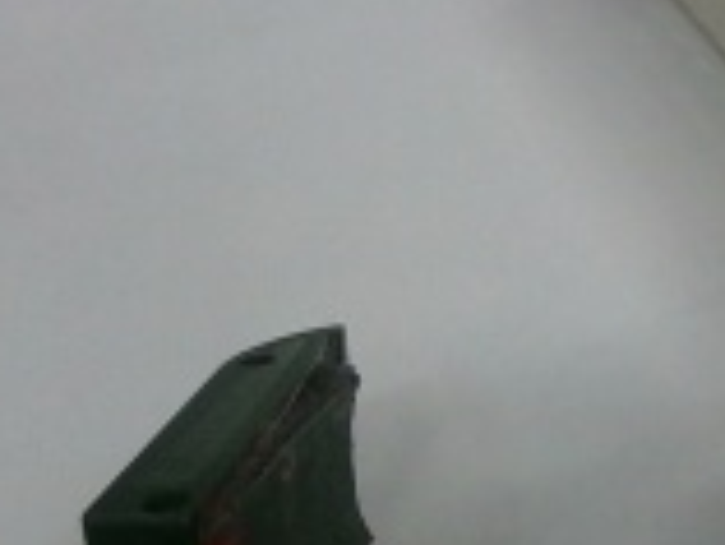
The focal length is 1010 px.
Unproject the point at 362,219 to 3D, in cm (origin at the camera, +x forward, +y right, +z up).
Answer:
(14.8, 0.1, 0.7)

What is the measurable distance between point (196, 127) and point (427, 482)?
0.073m

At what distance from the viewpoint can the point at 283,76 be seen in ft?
0.557

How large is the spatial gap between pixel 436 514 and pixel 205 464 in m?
0.053

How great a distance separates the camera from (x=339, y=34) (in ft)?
0.571

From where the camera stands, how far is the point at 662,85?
15.6cm

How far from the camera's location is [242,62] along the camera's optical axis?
173mm

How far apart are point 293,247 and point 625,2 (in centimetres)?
7.1

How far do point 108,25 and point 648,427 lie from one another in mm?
116

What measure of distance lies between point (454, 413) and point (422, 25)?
0.075 metres

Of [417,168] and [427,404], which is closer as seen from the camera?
[427,404]

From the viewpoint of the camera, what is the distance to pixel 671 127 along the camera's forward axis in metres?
0.150

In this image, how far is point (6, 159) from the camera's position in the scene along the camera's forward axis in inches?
6.59

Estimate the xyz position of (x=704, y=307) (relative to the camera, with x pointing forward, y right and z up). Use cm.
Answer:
(12.9, 4.6, -0.4)

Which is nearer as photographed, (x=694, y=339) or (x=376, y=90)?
(x=694, y=339)

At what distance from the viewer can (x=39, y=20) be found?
18.8 centimetres

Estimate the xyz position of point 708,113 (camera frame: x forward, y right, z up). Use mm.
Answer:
(151, 53, 25)

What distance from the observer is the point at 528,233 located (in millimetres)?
142

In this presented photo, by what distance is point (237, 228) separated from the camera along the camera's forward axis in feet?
0.497

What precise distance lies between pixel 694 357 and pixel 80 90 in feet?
0.352
